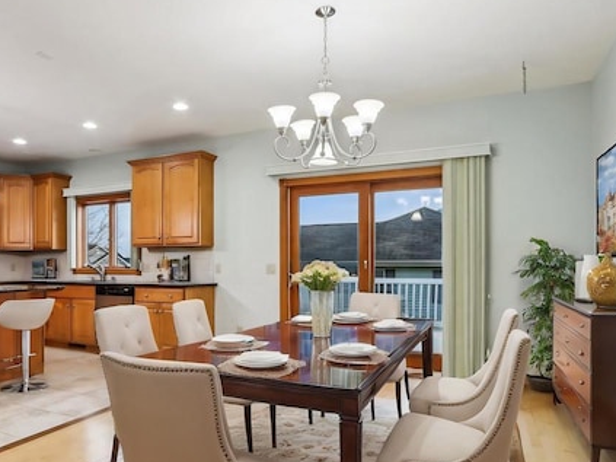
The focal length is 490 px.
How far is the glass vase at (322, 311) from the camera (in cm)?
258.2
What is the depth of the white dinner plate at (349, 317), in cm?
314.7
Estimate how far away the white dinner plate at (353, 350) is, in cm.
202.1
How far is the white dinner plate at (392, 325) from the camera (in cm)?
281.0
